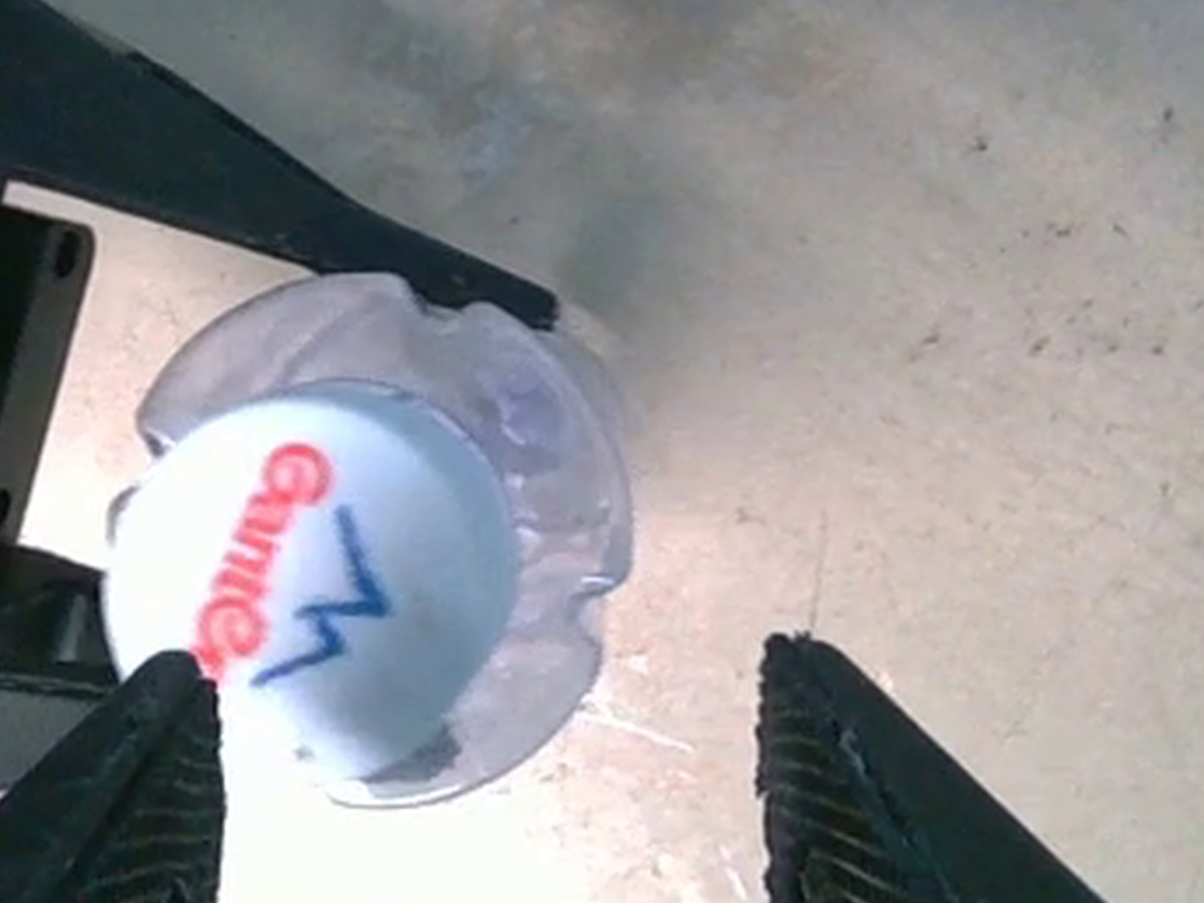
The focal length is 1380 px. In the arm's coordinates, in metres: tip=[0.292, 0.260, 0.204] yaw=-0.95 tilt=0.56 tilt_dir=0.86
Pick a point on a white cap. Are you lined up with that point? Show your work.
White cap: at (316, 540)
Going straight down, the gripper lands at: (520, 666)
Gap right in the image ~ -0.016 m
Gap up in the image ~ 0.010 m
Image right, in the arm's axes = (cos(yaw), sin(yaw)) = (cos(-0.95), sin(-0.95)) = (0.582, -0.813)
Image up, in the arm's axes = (-sin(yaw), cos(yaw)) = (0.813, 0.582)
Move = gap right * image right + gap up * image up = -0.016 * (0.582, -0.813) + 0.010 * (0.813, 0.582) = (-0.001, 0.019) m
Goal = tip + move = (0.292, 0.260) + (-0.001, 0.019) = (0.291, 0.279) m
Distance to move = sqrt((-0.001)**2 + 0.019**2) = 0.019 m
Lined up (within 0.02 m)? 0.019 < 0.02, so yes
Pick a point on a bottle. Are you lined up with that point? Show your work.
Bottle: at (379, 512)
Going straight down, the gripper lands at: (520, 666)
Gap right in the image ~ -0.011 m
Gap up in the image ~ 0.012 m
Image right, in the arm's axes = (cos(yaw), sin(yaw)) = (cos(-0.95), sin(-0.95)) = (0.582, -0.813)
Image up, in the arm's axes = (-sin(yaw), cos(yaw)) = (0.813, 0.582)
Move = gap right * image right + gap up * image up = -0.011 * (0.582, -0.813) + 0.012 * (0.813, 0.582) = (0.003, 0.016) m
Goal = tip + move = (0.292, 0.260) + (0.003, 0.016) = (0.295, 0.276) m
Distance to move = sqrt(0.003**2 + 0.016**2) = 0.016 m
Lined up (within 0.02 m)? 0.016 < 0.02, so yes
